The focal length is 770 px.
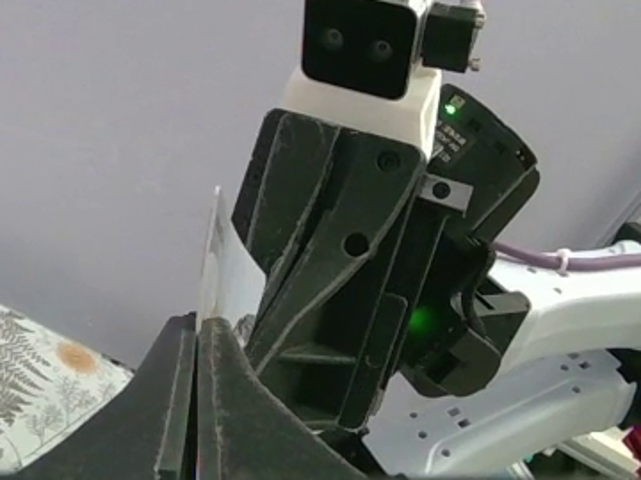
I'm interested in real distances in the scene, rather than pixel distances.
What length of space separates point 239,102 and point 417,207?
463 millimetres

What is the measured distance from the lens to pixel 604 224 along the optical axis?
0.84 meters

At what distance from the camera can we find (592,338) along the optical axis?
0.49m

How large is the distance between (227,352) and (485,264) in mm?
281

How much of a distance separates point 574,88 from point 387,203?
0.58 meters

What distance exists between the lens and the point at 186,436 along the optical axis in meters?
0.09

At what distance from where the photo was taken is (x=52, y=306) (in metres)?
0.76

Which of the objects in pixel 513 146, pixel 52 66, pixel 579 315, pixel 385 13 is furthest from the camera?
pixel 52 66

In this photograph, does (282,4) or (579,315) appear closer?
(579,315)

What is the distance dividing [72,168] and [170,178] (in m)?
0.10

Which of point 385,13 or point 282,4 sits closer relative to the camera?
point 385,13

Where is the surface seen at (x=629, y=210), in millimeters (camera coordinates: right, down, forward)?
(311, -30, 835)

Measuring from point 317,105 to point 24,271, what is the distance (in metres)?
0.55

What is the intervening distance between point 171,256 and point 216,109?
0.515 feet

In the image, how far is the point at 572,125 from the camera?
794mm

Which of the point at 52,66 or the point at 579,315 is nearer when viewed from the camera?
the point at 579,315

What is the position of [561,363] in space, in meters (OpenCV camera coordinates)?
(0.163, 0.085, 0.555)

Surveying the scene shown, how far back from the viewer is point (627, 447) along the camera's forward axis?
4.946ft

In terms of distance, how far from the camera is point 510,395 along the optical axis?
535 millimetres

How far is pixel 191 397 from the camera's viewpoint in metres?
0.10

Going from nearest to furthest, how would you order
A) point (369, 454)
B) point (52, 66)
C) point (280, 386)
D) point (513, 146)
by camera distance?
point (280, 386)
point (513, 146)
point (369, 454)
point (52, 66)

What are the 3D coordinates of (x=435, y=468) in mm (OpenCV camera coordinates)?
(71, 145, 503)

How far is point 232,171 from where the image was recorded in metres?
0.74
